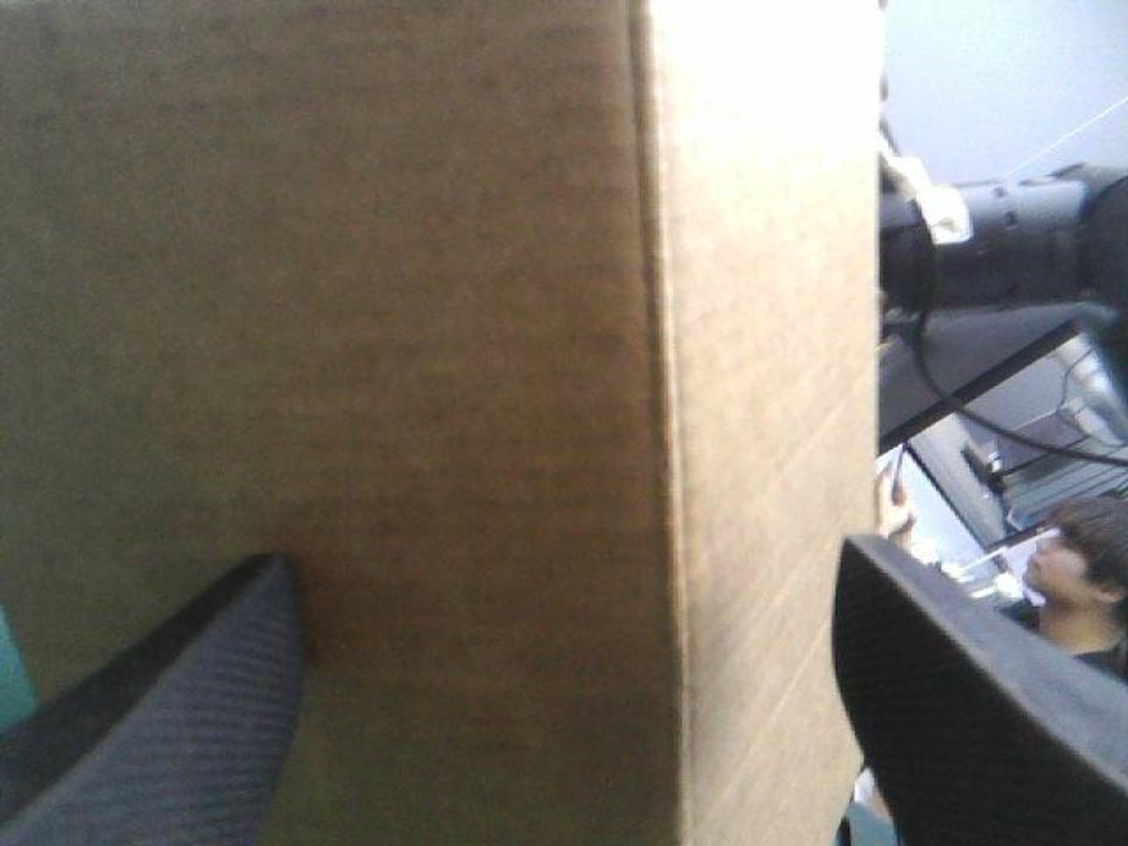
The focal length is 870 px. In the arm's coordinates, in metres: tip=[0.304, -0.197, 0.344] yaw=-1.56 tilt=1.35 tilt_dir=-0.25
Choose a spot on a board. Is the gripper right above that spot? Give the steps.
Board: pixel (439, 353)
Going straight down, the gripper lands at: (568, 608)
Gap right in the image ≈ -0.038 m
Gap up in the image ≈ 0.009 m
Image right, in the arm's axes = (cos(yaw), sin(yaw)) = (cos(-1.56), sin(-1.56)) = (0.011, -1.000)
Image up, in the arm's axes = (-sin(yaw), cos(yaw)) = (1.000, 0.011)
Move = gap right × image right + gap up × image up = -0.038 × (0.011, -1.000) + 0.009 × (1.000, 0.011) = (0.009, 0.038) m
New position = tip + move = (0.304, -0.197) + (0.009, 0.038) = (0.313, -0.159) m
Length of the move = √(0.009² + 0.038²) = 0.039 m
Lined up (within 0.02 m)? 0.039 ≥ 0.02, so no
